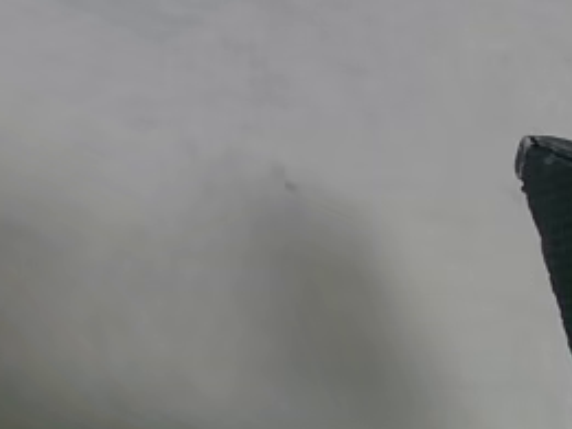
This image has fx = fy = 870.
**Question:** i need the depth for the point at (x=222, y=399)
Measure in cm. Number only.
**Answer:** 12.0

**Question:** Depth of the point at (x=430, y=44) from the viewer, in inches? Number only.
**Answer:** 7.0

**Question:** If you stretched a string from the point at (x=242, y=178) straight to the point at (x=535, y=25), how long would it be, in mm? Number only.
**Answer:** 84

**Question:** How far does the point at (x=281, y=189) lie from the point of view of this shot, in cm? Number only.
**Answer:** 14.4

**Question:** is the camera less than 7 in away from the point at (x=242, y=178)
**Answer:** yes

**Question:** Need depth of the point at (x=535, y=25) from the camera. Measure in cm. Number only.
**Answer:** 19.0

